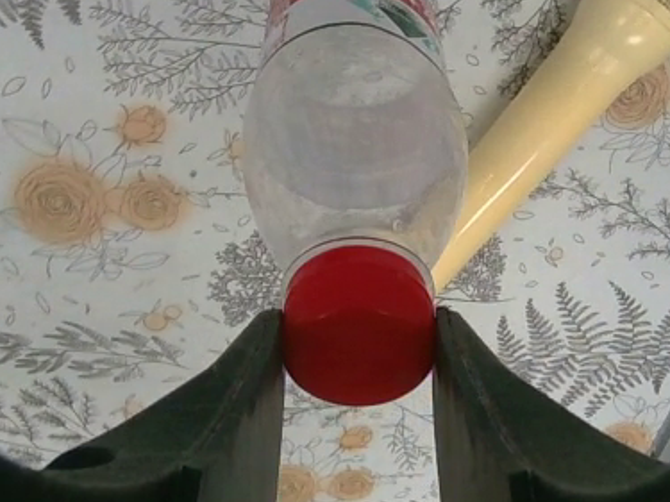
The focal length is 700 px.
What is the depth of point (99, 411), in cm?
38.8
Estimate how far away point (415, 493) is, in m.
0.450
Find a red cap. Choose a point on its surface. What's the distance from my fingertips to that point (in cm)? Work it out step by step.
Where the fingertips would meet: at (362, 325), depth ≈ 14.9 cm
Red cap: at (358, 302), depth ≈ 13.2 cm
Ahead = object depth − fingertip depth = 13.2 − 14.9 = -1.7 cm
Right of the fingertips ≈ -0.1 cm
Down from the fingertips ≈ -0.6 cm
Straight-line distance = √(ahead² + right² + down²) = √((-1.7)² + (-0.1)² + (-0.6)²) = 1.8 cm
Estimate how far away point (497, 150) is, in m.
0.314
